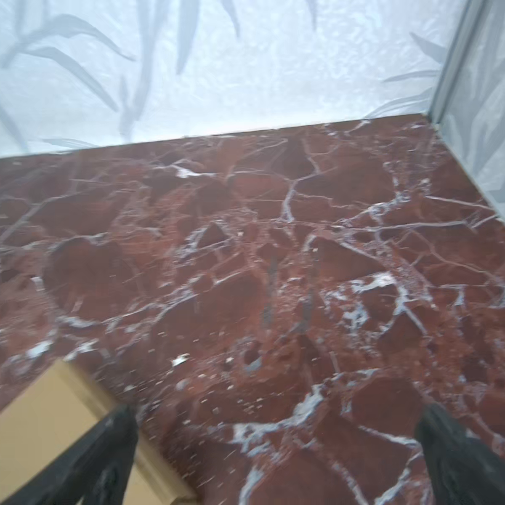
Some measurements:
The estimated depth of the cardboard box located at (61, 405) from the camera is 224 millimetres.
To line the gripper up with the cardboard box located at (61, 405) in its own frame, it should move 170 millimetres to the left and 112 millimetres down.
